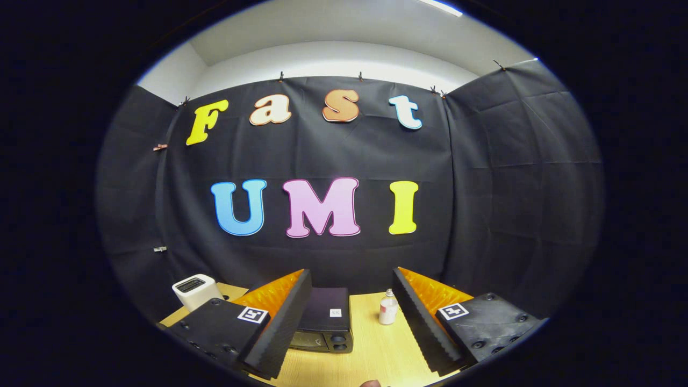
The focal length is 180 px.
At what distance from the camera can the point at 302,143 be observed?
0.833 metres

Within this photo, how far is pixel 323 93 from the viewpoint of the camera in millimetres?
855

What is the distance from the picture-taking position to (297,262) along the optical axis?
81.5 centimetres

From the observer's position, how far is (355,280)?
0.850 meters

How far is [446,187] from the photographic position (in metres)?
0.958

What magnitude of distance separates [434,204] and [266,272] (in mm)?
1028

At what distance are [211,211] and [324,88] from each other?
1.053 m

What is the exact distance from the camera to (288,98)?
828 millimetres

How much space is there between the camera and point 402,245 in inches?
35.26

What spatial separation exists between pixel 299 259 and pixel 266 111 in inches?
37.74

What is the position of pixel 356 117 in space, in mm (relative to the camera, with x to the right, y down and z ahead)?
(36, -532, 890)

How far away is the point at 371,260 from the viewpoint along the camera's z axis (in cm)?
86.7

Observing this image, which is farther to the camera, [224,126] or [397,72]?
[397,72]

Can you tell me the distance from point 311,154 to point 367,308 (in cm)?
84.1

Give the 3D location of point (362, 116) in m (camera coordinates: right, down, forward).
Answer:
(0.070, -0.544, 0.894)

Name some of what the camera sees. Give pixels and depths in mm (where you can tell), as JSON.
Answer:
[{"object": "white toaster", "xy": [195, 290]}, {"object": "small bottle", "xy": [387, 307], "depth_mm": 457}]
